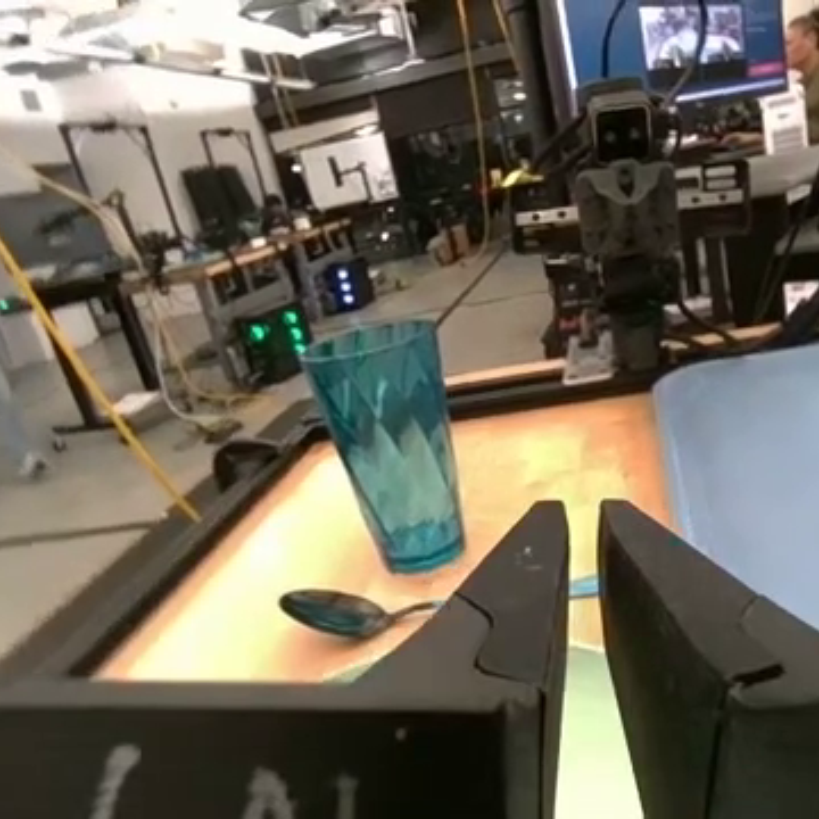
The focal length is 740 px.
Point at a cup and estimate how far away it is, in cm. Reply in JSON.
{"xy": [376, 374], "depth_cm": 44.5}
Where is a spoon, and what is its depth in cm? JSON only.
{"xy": [335, 613], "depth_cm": 43.5}
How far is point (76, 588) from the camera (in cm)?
241.1
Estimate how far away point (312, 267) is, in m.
5.187
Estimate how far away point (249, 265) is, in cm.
459.7
